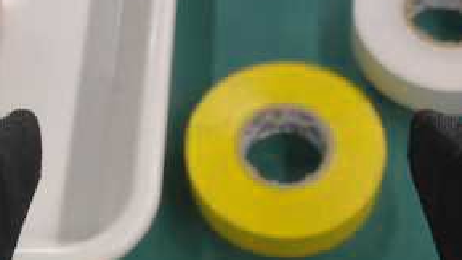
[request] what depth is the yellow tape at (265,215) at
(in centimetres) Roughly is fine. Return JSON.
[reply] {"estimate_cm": 37}
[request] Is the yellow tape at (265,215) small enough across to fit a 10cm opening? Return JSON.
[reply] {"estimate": true}
